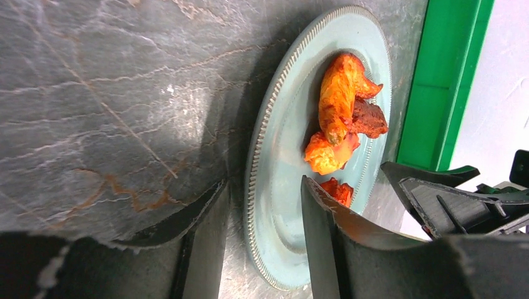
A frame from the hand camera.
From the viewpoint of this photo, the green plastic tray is 36.5 cm away.
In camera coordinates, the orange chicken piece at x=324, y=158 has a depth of 18.9 cm.
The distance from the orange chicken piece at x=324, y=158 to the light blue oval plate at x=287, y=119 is 4.1 cm.
